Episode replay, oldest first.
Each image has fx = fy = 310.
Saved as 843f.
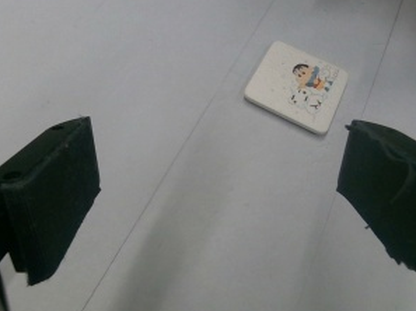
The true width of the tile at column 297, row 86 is 58 mm.
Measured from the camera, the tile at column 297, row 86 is 203 mm away.
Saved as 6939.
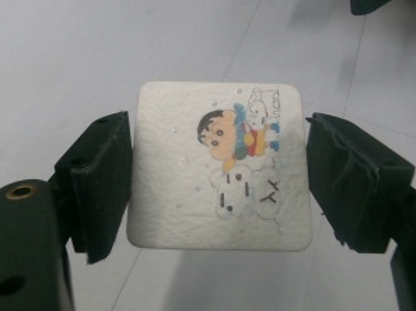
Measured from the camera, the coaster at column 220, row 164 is 91 mm away.
